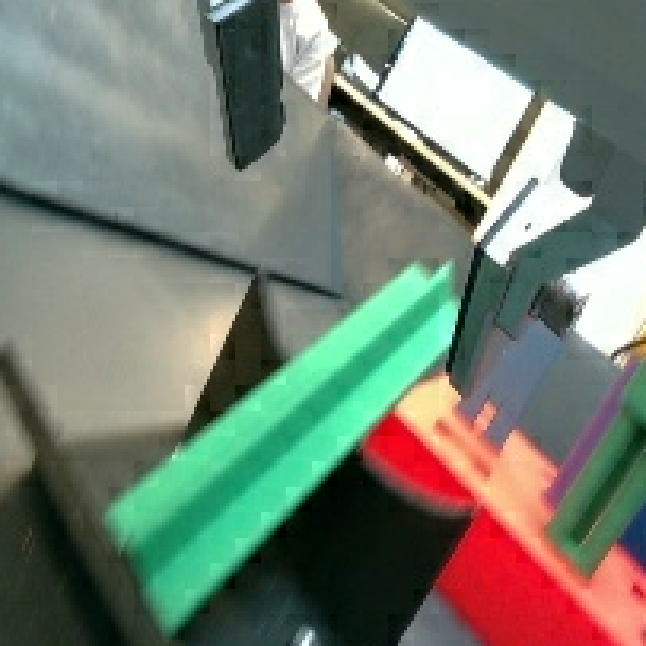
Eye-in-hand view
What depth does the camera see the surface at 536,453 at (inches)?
18.1 in

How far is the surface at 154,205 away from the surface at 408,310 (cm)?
26.4 cm

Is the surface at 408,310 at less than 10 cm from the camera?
no

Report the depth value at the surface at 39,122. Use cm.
31.9 cm

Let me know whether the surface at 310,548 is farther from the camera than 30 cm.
no

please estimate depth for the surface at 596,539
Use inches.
11.0 in

